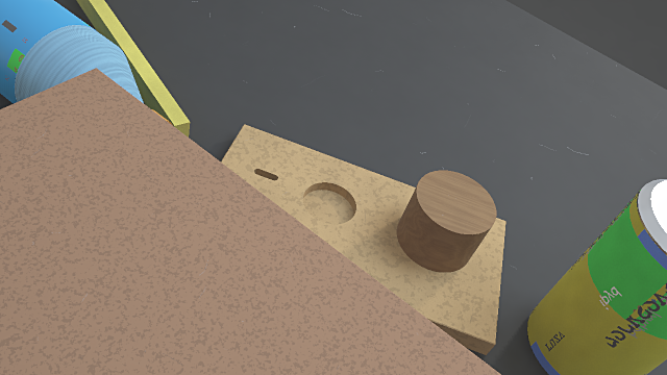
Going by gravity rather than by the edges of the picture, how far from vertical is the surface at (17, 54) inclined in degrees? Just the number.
42
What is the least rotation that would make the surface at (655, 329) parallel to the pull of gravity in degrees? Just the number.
0
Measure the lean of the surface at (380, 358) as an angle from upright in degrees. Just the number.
90
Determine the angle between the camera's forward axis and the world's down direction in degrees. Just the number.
45
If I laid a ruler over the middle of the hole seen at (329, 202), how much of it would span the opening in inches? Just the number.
1.4
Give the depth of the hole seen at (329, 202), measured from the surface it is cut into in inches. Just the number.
0.3
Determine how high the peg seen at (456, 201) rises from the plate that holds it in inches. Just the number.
1.5
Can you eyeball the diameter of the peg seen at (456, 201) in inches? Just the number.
2.0
